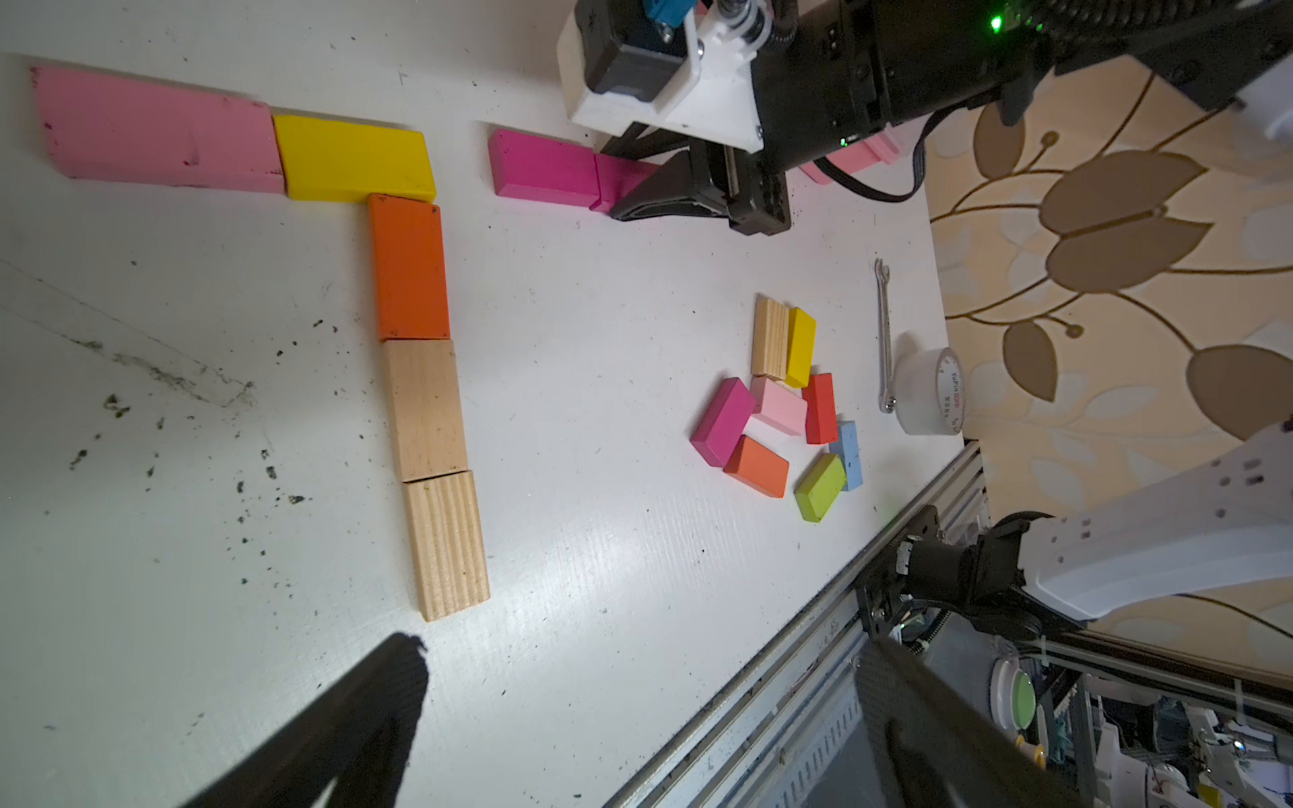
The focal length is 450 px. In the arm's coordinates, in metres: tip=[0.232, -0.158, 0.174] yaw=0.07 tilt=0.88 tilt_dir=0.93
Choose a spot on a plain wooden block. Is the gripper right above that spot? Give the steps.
Plain wooden block: at (423, 409)
Spot straight below the gripper: (448, 558)
Error right in the image ≈ -0.016 m
Error up in the image ≈ 0.063 m
Image right, in the arm's axes = (cos(yaw), sin(yaw)) = (cos(0.07), sin(0.07)) = (0.998, 0.070)
Image up, in the arm's axes = (-sin(yaw), cos(yaw)) = (-0.070, 0.998)
Move = error right * image right + error up * image up = -0.016 * (0.998, 0.070) + 0.063 * (-0.070, 0.998) = (-0.020, 0.062) m
Target = tip + move = (0.232, -0.158) + (-0.020, 0.062) = (0.212, -0.096) m
Length of the move = sqrt((-0.020)^2 + 0.062^2) = 0.065 m
Lined up (within 0.02 m)? 0.065 >= 0.02, so no
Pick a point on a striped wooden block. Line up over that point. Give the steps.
Striped wooden block: at (448, 547)
Spot straight below the gripper: (448, 558)
Error right in the image ≈ -0.001 m
Error up in the image ≈ 0.004 m
Image right, in the arm's axes = (cos(yaw), sin(yaw)) = (cos(0.07), sin(0.07)) = (0.998, 0.070)
Image up, in the arm's axes = (-sin(yaw), cos(yaw)) = (-0.070, 0.998)
Move = error right * image right + error up * image up = -0.001 * (0.998, 0.070) + 0.004 * (-0.070, 0.998) = (-0.001, 0.004) m
Target = tip + move = (0.232, -0.158) + (-0.001, 0.004) = (0.231, -0.154) m
Length of the move = sqrt((-0.001)^2 + 0.004^2) = 0.004 m
Lined up to begin with (within 0.02 m)? 0.004 < 0.02, so yes
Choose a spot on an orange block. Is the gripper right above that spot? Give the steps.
Orange block: at (409, 271)
Spot straight below the gripper: (448, 558)
Error right in the image ≈ -0.027 m
Error up in the image ≈ 0.121 m
Image right, in the arm's axes = (cos(yaw), sin(yaw)) = (cos(0.07), sin(0.07)) = (0.998, 0.070)
Image up, in the arm's axes = (-sin(yaw), cos(yaw)) = (-0.070, 0.998)
Move = error right * image right + error up * image up = -0.027 * (0.998, 0.070) + 0.121 * (-0.070, 0.998) = (-0.035, 0.119) m
Target = tip + move = (0.232, -0.158) + (-0.035, 0.119) = (0.197, -0.039) m
Length of the move = sqrt((-0.035)^2 + 0.119^2) = 0.124 m
Lined up (within 0.02 m)? 0.124 >= 0.02, so no
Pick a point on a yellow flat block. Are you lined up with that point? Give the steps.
Yellow flat block: at (352, 161)
Spot straight below the gripper: (448, 558)
Error right in the image ≈ -0.052 m
Error up in the image ≈ 0.161 m
Image right, in the arm's axes = (cos(yaw), sin(yaw)) = (cos(0.07), sin(0.07)) = (0.998, 0.070)
Image up, in the arm's axes = (-sin(yaw), cos(yaw)) = (-0.070, 0.998)
Move = error right * image right + error up * image up = -0.052 * (0.998, 0.070) + 0.161 * (-0.070, 0.998) = (-0.063, 0.157) m
Target = tip + move = (0.232, -0.158) + (-0.063, 0.157) = (0.169, -0.001) m
Length of the move = sqrt((-0.063)^2 + 0.157^2) = 0.169 m
Lined up (within 0.02 m)? 0.169 >= 0.02, so no
